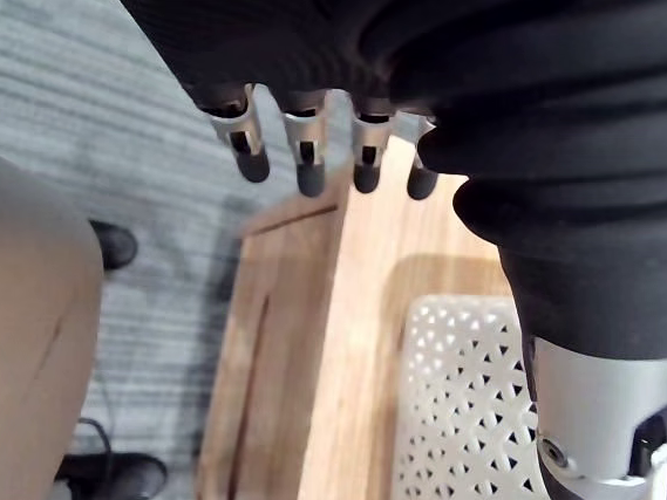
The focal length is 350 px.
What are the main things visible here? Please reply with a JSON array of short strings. ["robot hand with dark fingertips", "wooden furniture", "container with triangular holes", "striped carpet", "rounded tan object"]
So how far away from us is the point at x=161, y=343 in this picture, in m? Round it. Answer in a sentence. The point at x=161, y=343 sits about 0.54 m away.
Would the point at x=28, y=201 be more than 0.1 m from the camera in this shot? Yes.
Give the depth of the point at x=560, y=491 relative to the camera. Measure in m. Round it. Tell me briefly. Estimated at 0.09 m.
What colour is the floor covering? Grey
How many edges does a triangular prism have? Nine
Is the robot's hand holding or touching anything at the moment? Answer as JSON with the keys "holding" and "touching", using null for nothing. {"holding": null, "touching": null}
Would you say the point at x=19, y=331 or the point at x=333, y=151 is farther from the camera? Answer in a sentence. The point at x=333, y=151 is deeper.
